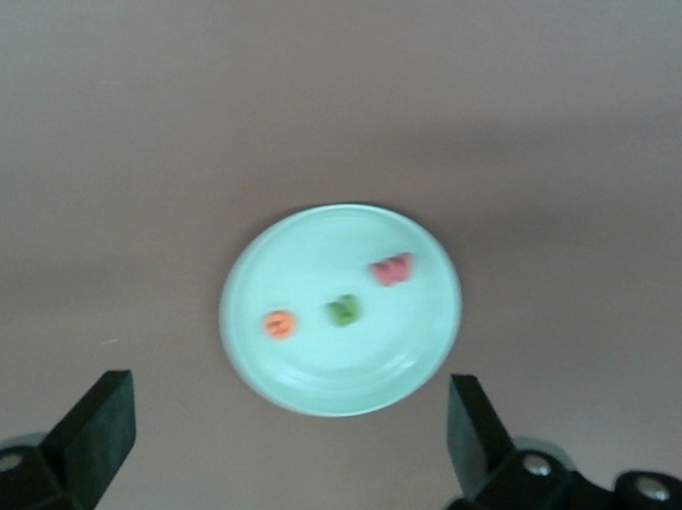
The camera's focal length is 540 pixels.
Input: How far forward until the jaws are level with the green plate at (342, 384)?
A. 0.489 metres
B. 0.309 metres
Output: B
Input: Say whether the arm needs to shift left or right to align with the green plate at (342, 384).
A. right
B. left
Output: A
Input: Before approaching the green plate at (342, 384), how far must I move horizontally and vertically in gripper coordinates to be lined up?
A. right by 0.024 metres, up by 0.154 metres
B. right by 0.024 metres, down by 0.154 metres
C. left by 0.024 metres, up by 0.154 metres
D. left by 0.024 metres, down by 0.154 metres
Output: B
